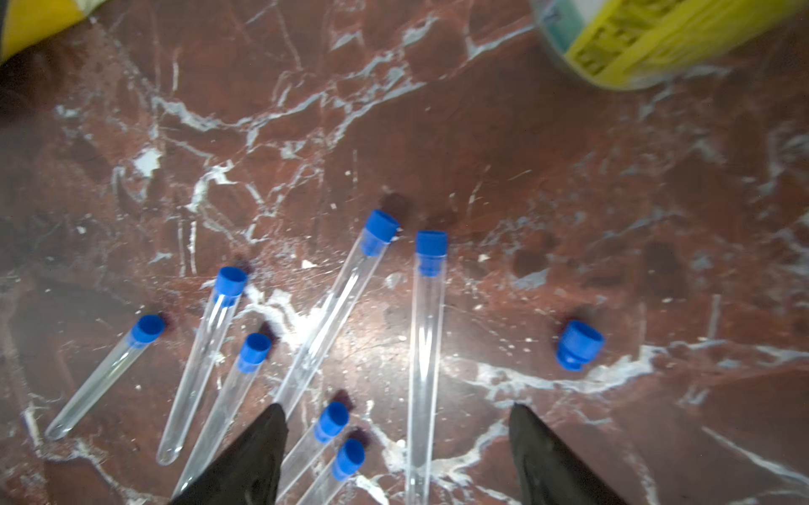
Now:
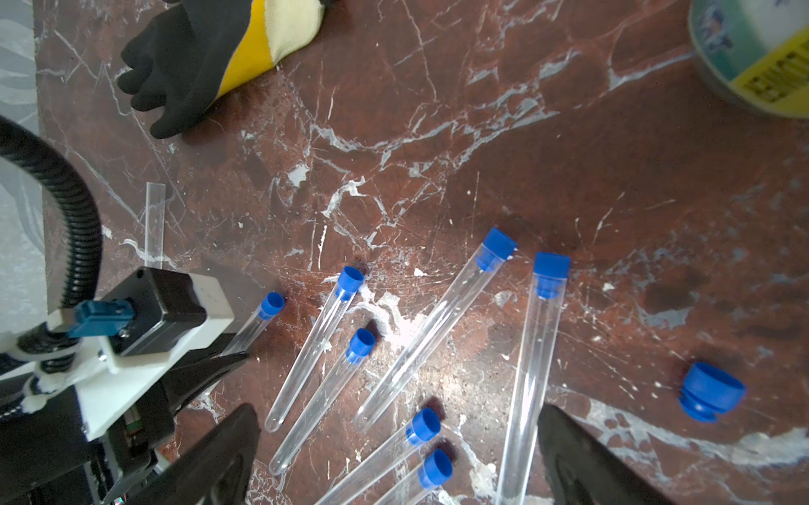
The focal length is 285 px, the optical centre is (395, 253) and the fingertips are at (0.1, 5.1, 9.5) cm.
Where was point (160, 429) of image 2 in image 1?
out of view
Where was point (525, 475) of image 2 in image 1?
[429, 443]
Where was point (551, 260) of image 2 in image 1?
[430, 239]
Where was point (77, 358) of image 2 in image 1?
out of view
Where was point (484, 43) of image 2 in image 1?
[344, 2]
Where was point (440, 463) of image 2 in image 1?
[352, 453]
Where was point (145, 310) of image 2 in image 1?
out of view
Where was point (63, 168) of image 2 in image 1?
out of view
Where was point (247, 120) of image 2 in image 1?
[63, 91]
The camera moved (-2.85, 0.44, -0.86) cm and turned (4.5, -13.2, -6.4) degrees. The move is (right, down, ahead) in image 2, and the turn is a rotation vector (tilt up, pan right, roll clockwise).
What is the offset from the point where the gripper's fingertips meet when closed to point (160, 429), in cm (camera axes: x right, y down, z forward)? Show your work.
Match in image 1: out of view, so can't triangulate
Depth ≈ 16.9 cm
Right of the camera ≈ -14.0 cm
Down from the camera ≈ 9.8 cm
From the fingertips = (right, down, depth) - fingertips = (-14.0, 9.8, 16.9) - (0.1, 5.1, 9.5) = (-14.1, 4.7, 7.4) cm
Is that point where the fingertips would close? no
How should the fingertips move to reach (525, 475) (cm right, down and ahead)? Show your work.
Match in image 1: (429, 443)
Lens distortion: small
Corrected for the turn = (429, 443) rotated by (-4.5, 13.2, 6.4) degrees = (477, 495)
Shift in x = 477 - 525 = -48 px
Pixels from centre = 477 - 395 = 82 px
Depth = (focal length × move right - pixels from centre × move ahead) / shift = (285 × (-2.85) - 82 × (-0.86)) / (-48) = (-812.25 - (-70.52)) / (-48) = -741.73 / (-48) = 15.5 cm
Right of the camera ≈ 7.1 cm
Down from the camera ≈ 11.3 cm
From the fingertips = (right, down, depth) - fingertips = (7.1, 11.3, 15.5) - (0.1, 5.1, 9.5) = (7.0, 6.2, 6.0) cm
Is that point where the fingertips would close? no
